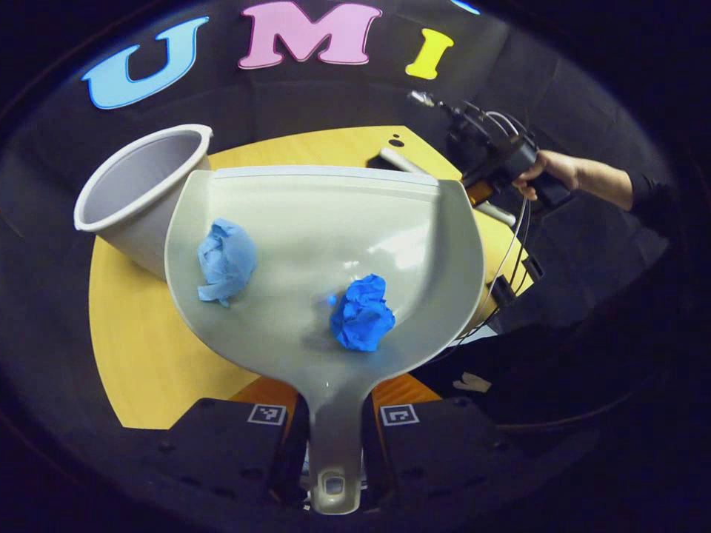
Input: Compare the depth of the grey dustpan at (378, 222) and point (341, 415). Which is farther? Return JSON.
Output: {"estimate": "grey dustpan at (378, 222)"}
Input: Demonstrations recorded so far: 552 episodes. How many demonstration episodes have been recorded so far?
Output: A total of 552 episodes have been recorded so far.
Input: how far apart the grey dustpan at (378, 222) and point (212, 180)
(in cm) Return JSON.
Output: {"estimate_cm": 12.0}
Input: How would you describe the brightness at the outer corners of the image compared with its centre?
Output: Darker than the centre
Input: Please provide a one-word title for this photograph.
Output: Cleanup
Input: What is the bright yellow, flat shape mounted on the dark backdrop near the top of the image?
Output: It is a cut-out of the capital letter I.
